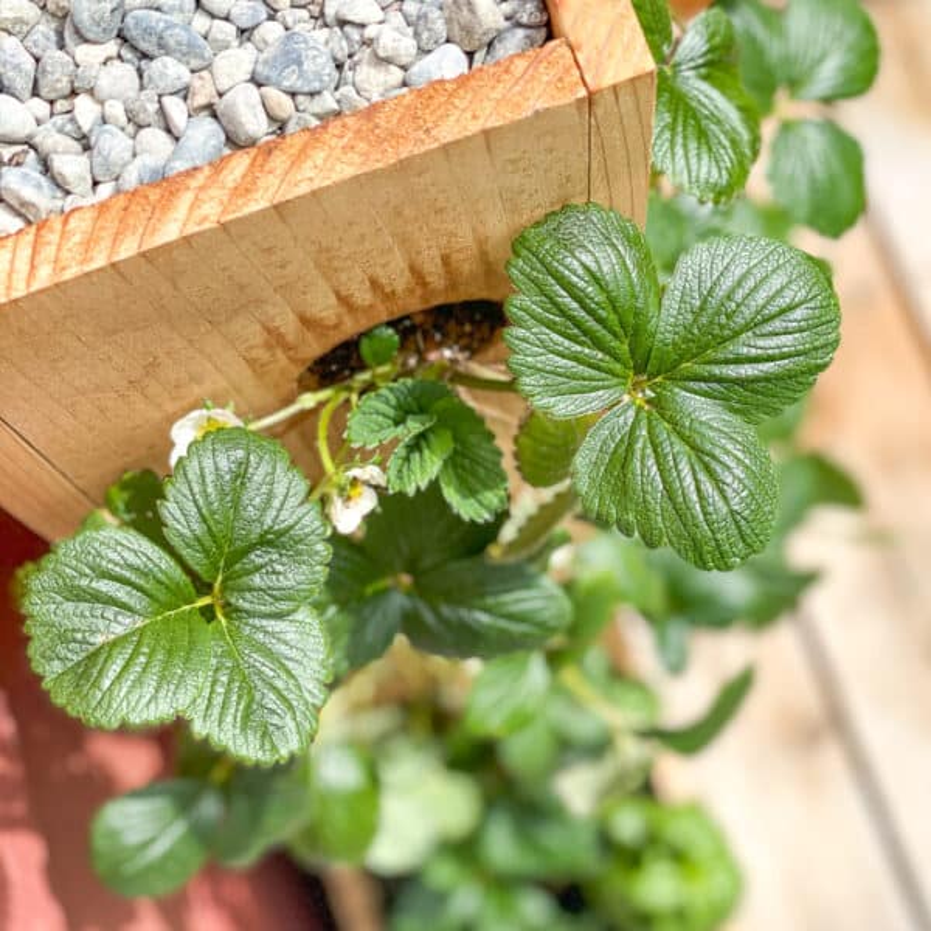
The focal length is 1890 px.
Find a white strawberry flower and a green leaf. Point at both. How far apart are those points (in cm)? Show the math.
White strawberry flower: at (197, 429), depth ≈ 52.0 cm
Green leaf: at (253, 593), depth ≈ 48.7 cm
Difference across the image ≈ 4.7 cm
Depth difference = 52.0 - 48.7 = 3.3 cm
Straight-line distance = sqrt(difference across the image^2 + depth difference^2) = sqrt(4.7^2 + 3.3^2) = 5.7 cm
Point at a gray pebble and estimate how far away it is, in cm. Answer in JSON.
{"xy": [166, 38], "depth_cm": 49.8}
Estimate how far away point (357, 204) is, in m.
0.473
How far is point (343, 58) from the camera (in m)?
0.495
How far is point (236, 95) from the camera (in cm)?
49.0
